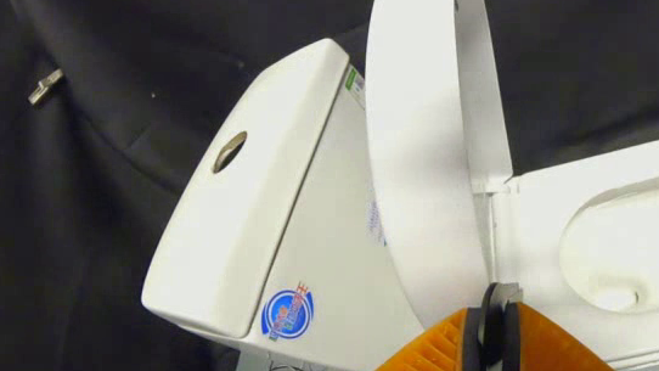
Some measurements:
How far away from the viewer does the round flush button at (229,151) sit? No need to be exact.
0.38 m
Estimate the distance from the camera to the point at (247,341). No need to be exact.
0.26 m
Depth of the point at (193,21) from the viewer? No need to be exact.
0.68 m
Is the point at (232,38) more distant from the camera than 0.37 m?
yes
